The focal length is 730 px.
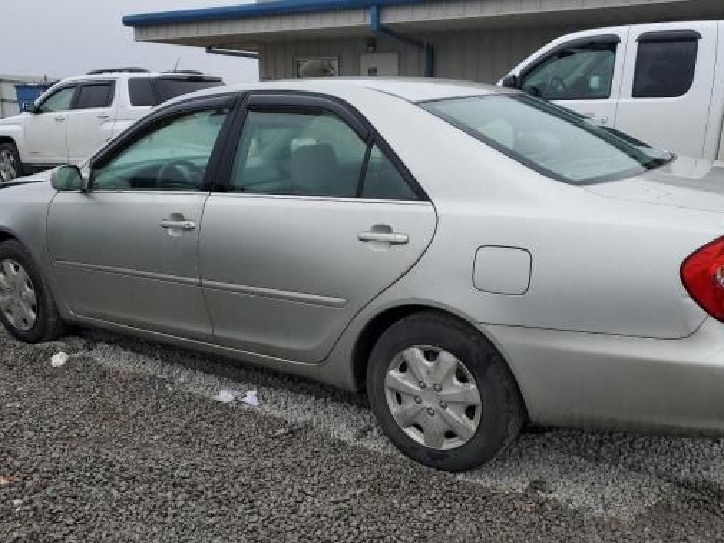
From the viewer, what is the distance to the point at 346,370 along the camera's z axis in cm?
312

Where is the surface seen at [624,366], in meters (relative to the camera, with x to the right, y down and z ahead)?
(0.87, 0.31, 2.41)

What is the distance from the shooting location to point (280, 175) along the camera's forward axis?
3.29m

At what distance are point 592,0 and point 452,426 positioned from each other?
8.95 m

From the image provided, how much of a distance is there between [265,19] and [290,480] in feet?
40.5

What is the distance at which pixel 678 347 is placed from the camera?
233cm

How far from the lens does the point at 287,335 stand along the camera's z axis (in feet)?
10.7

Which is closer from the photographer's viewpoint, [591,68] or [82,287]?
[82,287]

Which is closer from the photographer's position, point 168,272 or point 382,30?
point 168,272

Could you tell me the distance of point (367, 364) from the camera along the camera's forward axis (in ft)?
10.1

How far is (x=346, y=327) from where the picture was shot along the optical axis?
3.03 m

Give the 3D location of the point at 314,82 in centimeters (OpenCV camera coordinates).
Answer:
(-22, -89, 343)

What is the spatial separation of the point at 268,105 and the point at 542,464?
6.59 feet

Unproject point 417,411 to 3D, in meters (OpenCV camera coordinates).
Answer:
(0.22, 0.56, 2.90)

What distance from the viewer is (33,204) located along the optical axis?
4.26 m

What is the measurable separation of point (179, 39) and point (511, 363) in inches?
586

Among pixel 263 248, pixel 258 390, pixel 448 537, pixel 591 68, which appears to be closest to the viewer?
pixel 448 537

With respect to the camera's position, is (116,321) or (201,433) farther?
(116,321)

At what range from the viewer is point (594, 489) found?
2.80 m

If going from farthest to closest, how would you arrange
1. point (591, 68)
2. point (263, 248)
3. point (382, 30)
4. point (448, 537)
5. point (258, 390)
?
point (382, 30), point (591, 68), point (258, 390), point (263, 248), point (448, 537)

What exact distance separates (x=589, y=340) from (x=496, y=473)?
0.78 meters

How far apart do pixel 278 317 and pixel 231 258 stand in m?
0.35

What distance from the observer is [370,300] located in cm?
291
